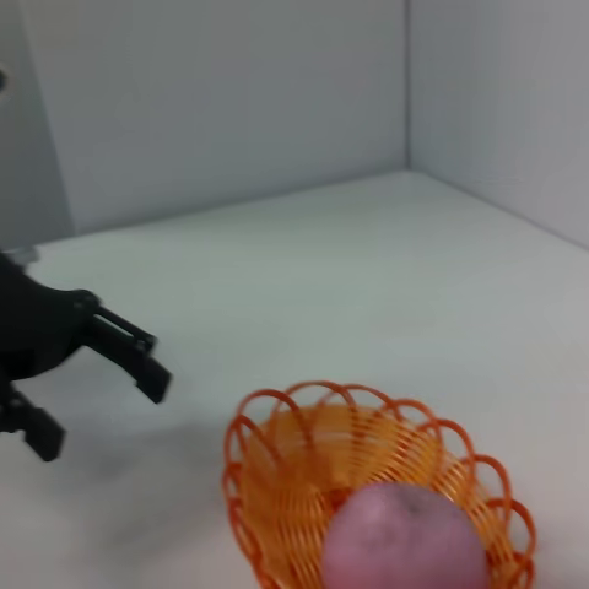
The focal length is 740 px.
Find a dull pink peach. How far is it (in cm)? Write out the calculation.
Location: (405, 540)
Endpoints: (327, 535), (477, 535)
Span in pixels = 477 - 327 = 150 px
Actual span ≈ 5.9 cm
Distance = focal length * actual span / span in pixels = 740 * 5.9 / 150 = 29.1 cm
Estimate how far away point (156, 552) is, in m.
0.375
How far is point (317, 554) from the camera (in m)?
0.348
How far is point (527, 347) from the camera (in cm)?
50.9
